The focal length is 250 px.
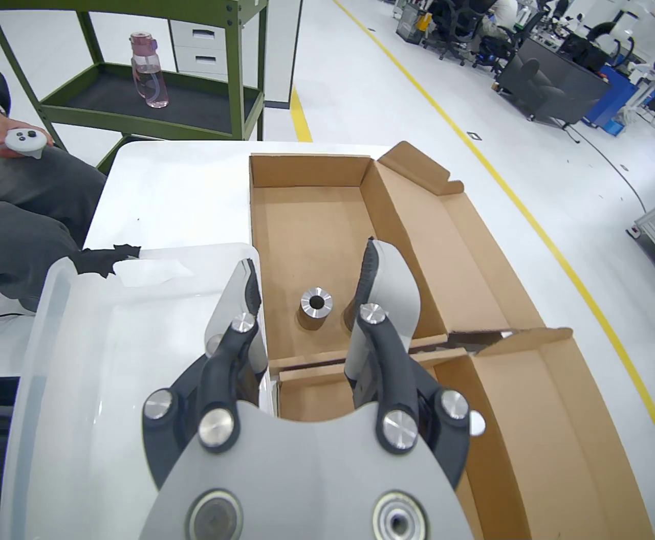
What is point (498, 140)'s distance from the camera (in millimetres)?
2163

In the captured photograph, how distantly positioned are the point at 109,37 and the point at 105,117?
2.42 metres

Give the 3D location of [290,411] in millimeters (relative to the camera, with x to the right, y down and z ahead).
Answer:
(-32, 171, 271)

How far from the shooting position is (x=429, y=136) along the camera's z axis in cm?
190.9

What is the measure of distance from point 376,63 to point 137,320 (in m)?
3.34

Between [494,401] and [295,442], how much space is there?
0.29 meters

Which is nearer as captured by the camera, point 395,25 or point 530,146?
point 530,146

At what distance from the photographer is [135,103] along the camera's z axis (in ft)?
2.69

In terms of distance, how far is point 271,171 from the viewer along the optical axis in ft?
1.36

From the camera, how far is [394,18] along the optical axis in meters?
4.20

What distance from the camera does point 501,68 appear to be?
10.874ft

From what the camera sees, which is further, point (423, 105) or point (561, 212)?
point (423, 105)

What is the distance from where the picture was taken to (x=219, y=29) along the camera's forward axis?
139.4 centimetres

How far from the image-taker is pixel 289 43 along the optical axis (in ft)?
4.92

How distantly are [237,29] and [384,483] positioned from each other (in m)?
0.77

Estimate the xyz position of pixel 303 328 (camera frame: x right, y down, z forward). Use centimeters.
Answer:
(-2.1, 9.1, 32.2)

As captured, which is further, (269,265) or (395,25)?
(395,25)

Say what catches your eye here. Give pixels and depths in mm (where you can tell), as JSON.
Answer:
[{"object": "clear plastic bin", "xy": [62, 317]}, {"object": "silver cylinder", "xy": [315, 307], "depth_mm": 303}]
